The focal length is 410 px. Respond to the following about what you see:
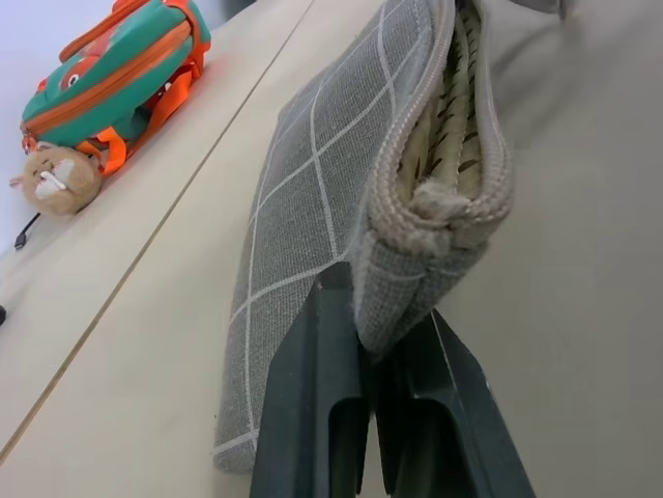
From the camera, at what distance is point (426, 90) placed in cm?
7.8

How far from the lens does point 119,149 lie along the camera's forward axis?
1.478 ft

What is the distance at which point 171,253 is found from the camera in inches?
9.61

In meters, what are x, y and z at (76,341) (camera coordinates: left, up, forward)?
(0.149, -0.054, 0.240)

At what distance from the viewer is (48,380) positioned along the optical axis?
230 mm

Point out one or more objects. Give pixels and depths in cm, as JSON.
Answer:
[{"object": "pouch", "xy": [332, 176], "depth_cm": 13.6}]

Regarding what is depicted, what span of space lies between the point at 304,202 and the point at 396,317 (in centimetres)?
8.7

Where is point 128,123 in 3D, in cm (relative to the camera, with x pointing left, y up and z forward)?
(21.5, 13.8, 44.2)

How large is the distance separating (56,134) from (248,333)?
0.417m

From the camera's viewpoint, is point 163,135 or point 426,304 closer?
point 426,304

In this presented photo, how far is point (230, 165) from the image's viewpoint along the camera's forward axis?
28.0cm

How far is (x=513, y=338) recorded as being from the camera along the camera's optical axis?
0.313ft

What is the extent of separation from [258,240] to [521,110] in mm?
107

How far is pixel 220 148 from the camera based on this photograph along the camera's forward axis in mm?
315

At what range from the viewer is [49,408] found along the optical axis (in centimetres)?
20.8

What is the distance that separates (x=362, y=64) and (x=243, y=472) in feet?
0.448

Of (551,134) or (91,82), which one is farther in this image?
(91,82)

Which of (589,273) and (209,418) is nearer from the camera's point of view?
(589,273)
